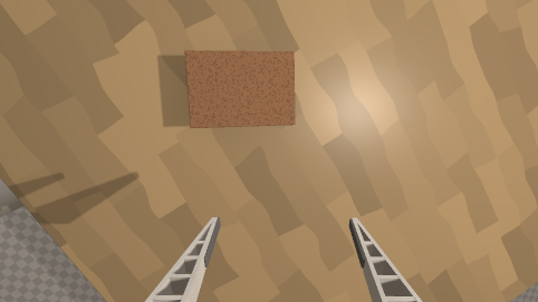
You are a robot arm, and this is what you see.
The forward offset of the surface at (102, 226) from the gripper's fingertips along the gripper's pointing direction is 187 mm.
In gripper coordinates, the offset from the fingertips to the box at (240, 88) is 54 mm to the left, 32 mm up and 212 mm forward.
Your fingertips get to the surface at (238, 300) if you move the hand 75 mm to the left, 298 mm down and 179 mm forward.
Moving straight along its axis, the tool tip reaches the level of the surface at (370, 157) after 277 mm.
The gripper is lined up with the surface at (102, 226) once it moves 258 mm to the left and 158 mm down.
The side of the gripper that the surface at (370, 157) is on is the right.
